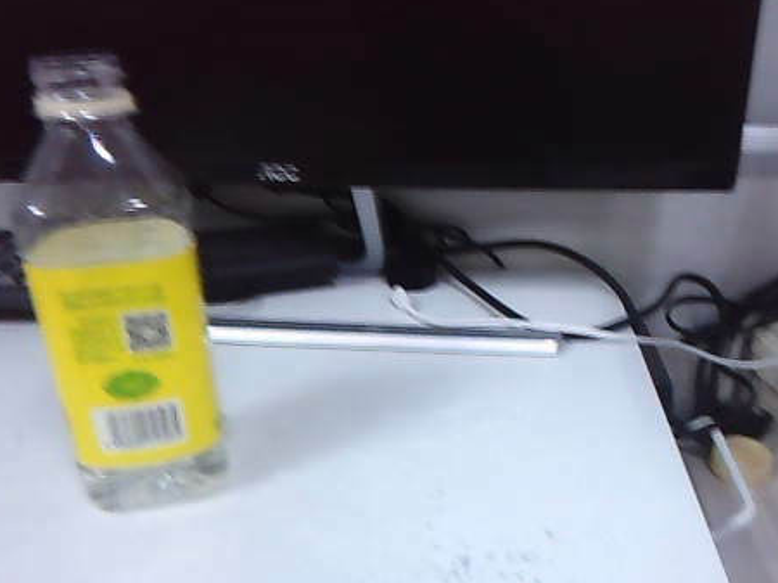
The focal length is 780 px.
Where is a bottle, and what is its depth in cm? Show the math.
Location: (113, 294)
Opposite edges: (81, 56), (143, 505)
Apparent span = sqrt((143 - 81)**2 + (505 - 56)**2) = 453 px
True span ~ 16.9 cm
Depth = focal length * true span / apparent span = 780 * 16.9 / 453 = 29.1 cm
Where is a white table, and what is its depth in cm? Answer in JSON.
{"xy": [479, 537], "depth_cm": 30.8}
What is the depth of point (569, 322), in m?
0.502
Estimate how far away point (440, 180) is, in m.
0.469
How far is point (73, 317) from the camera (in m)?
0.282
